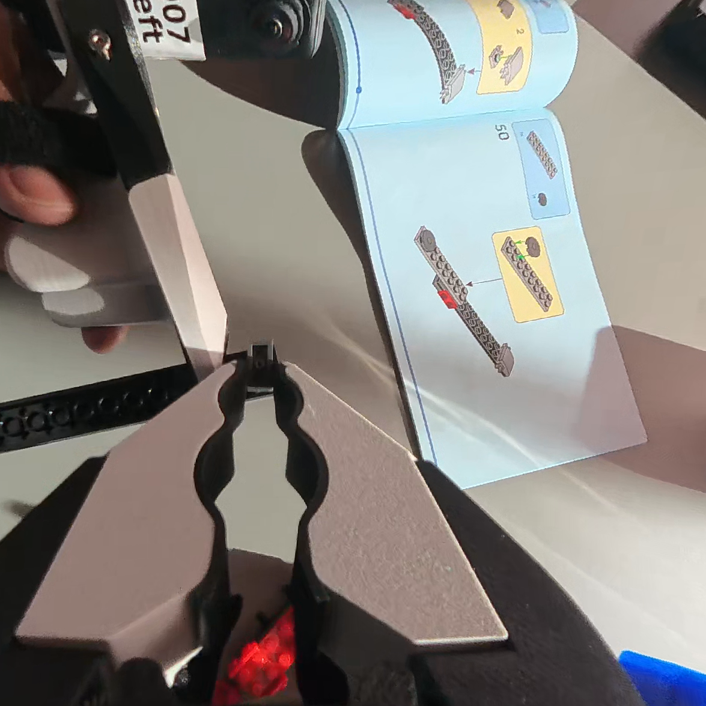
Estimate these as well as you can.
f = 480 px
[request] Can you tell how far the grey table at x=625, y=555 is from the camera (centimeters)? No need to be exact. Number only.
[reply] 27
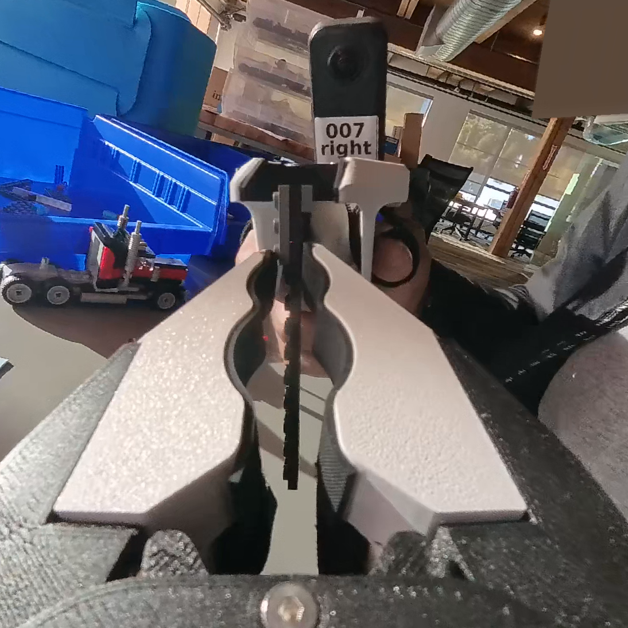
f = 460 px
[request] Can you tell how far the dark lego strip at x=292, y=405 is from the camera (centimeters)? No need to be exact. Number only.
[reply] 14
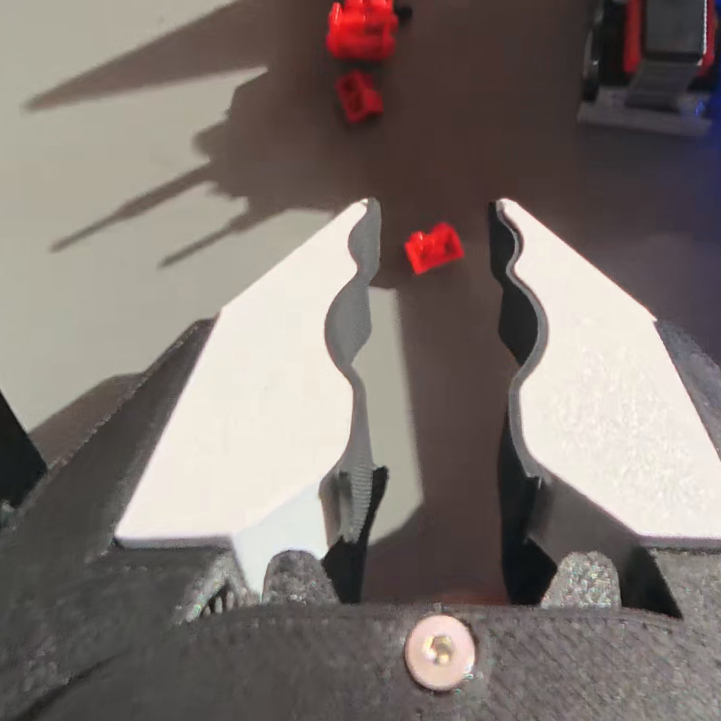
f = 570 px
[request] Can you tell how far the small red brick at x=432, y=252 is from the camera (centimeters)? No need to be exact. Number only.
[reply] 17
